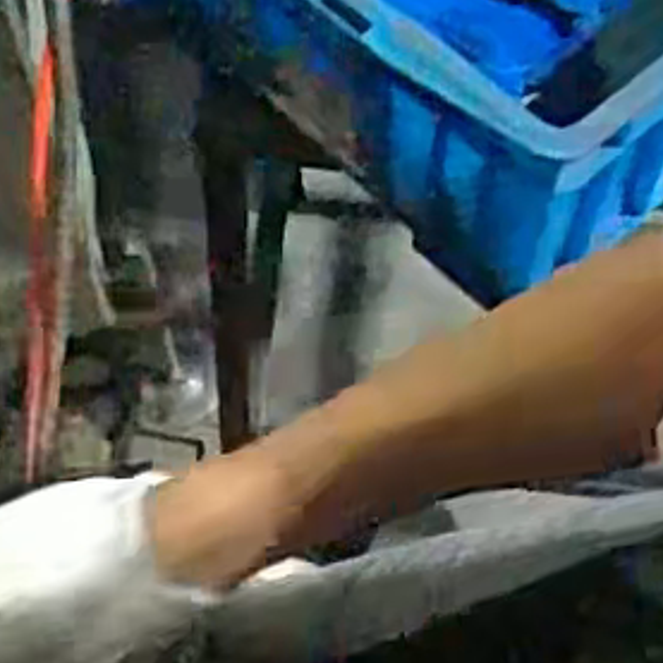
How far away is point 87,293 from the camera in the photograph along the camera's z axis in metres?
1.262

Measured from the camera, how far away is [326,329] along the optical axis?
1488mm

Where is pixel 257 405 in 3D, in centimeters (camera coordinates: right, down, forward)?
(-7.7, 7.5, 148.9)

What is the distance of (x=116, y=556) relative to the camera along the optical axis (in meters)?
0.387

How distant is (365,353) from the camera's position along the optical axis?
149.2cm

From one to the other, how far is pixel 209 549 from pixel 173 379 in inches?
41.58

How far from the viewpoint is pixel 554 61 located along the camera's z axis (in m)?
0.770

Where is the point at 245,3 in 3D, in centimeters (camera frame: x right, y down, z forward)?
(-4.3, -16.2, 69.3)

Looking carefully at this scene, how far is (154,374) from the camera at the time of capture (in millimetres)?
1427

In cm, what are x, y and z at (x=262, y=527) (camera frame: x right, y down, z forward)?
(-1.9, 5.3, 39.5)

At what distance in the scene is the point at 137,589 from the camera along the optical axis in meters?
0.382

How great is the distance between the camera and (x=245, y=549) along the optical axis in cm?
38.9

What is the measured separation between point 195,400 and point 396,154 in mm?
784

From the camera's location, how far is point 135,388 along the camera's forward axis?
1419 mm
